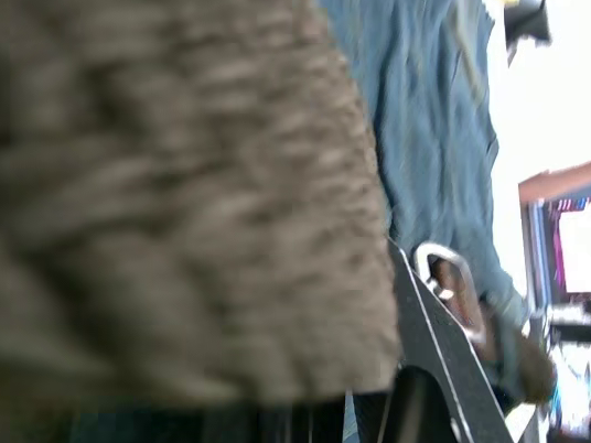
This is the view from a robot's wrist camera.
pixel <329, 441> depth: 0.07 metres
viewer distance to pixel <46, 73>: 0.05 metres
depth at pixel <138, 64>: 0.05 metres
pixel <138, 64> → pixel <416, 386> length: 0.06 metres
